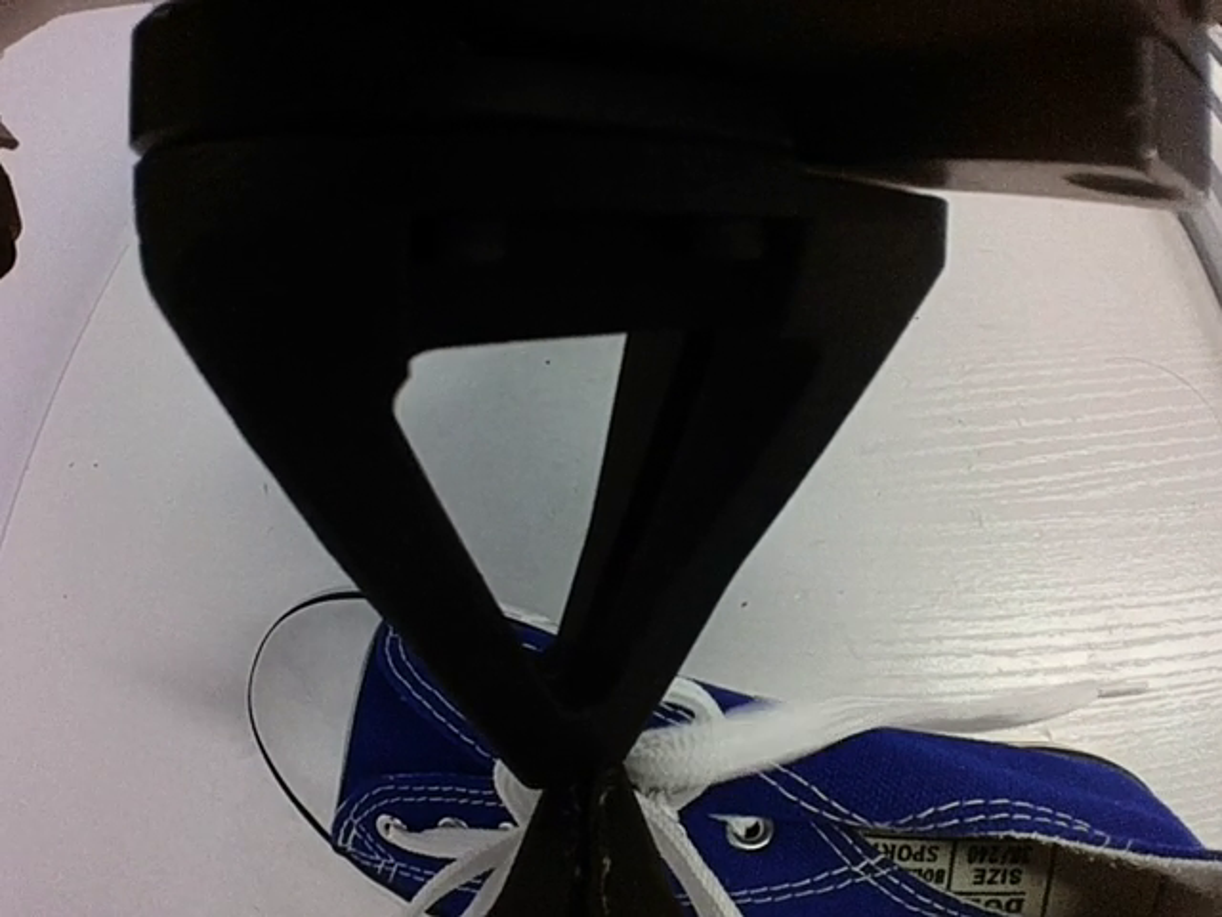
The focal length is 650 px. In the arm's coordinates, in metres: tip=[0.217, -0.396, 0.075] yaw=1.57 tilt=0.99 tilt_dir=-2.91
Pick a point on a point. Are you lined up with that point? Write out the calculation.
Point: at (581, 774)
Spot straight below the gripper: (596, 775)
Offset right in the picture: about 0.002 m
Offset up in the picture: about 0.000 m
Picture right, in the arm's axes = (cos(yaw), sin(yaw)) = (cos(1.57), sin(1.57)) = (0.001, 1.000)
Picture up, in the arm's axes = (-sin(yaw), cos(yaw)) = (-1.000, 0.001)
Move = offset right * picture right + offset up * picture up = 0.002 * (0.001, 1.000) + 0.000 * (-1.000, 0.001) = (0.000, 0.002) m
Goal = tip + move = (0.217, -0.396) + (0.000, 0.002) = (0.217, -0.394) m
Length of the move = sqrt(0.000^2 + 0.002^2) = 0.002 m
Lined up (within 0.02 m)? 0.002 < 0.02, so yes
